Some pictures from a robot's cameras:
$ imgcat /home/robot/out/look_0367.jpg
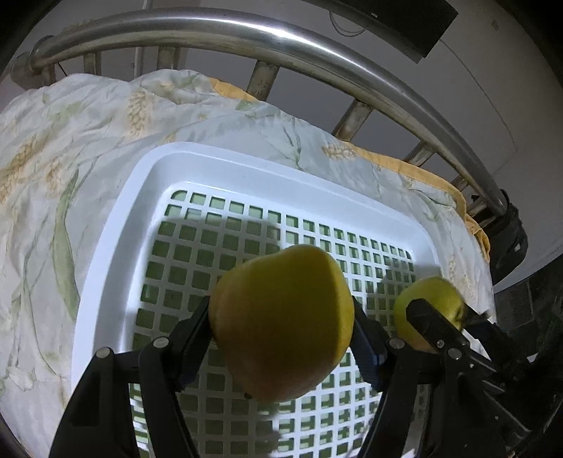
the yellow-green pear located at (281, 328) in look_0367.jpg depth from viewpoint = 2.7 in
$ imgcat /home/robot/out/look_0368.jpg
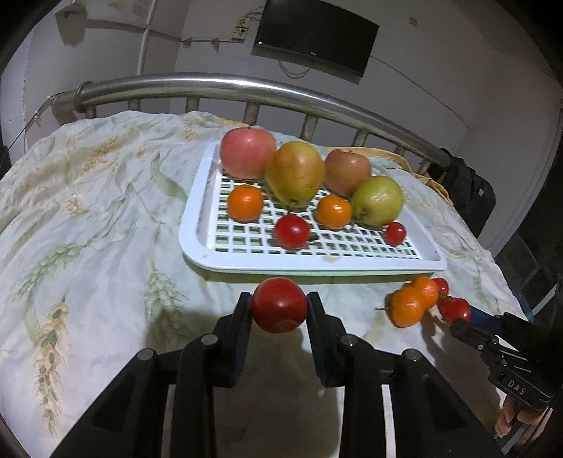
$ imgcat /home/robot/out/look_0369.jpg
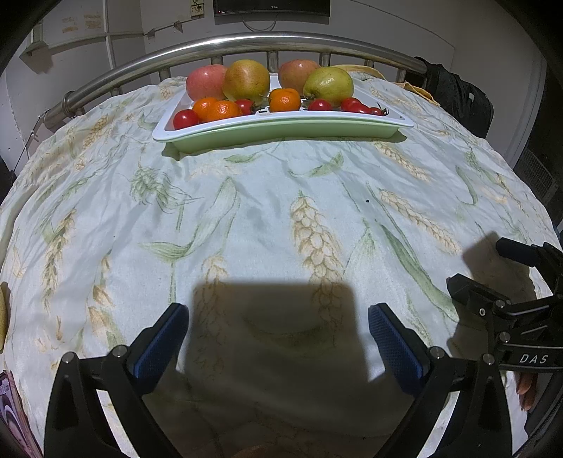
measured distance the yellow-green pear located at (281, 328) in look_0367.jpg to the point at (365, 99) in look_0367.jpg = 11.3 in
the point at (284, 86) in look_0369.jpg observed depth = 11.3 in
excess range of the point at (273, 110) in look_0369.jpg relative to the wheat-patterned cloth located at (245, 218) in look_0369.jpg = 2.6 in
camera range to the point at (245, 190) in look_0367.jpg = 6.7 in
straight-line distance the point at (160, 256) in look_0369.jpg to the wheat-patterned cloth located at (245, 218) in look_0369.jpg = 2.4 in
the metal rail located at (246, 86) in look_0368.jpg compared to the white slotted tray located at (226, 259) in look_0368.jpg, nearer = The white slotted tray
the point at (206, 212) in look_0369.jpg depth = 5.7 in
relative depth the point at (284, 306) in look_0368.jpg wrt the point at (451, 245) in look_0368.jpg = -8.9 in
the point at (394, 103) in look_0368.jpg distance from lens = 50.1 in
